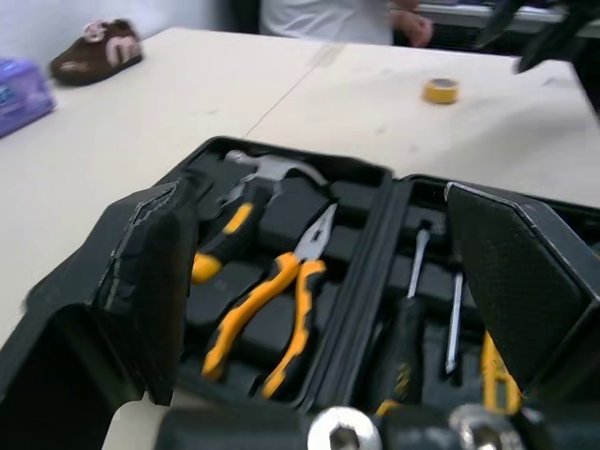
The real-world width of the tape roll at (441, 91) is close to 44 mm.
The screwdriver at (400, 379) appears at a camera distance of 187 mm.
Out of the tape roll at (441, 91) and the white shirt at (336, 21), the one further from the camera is the white shirt.
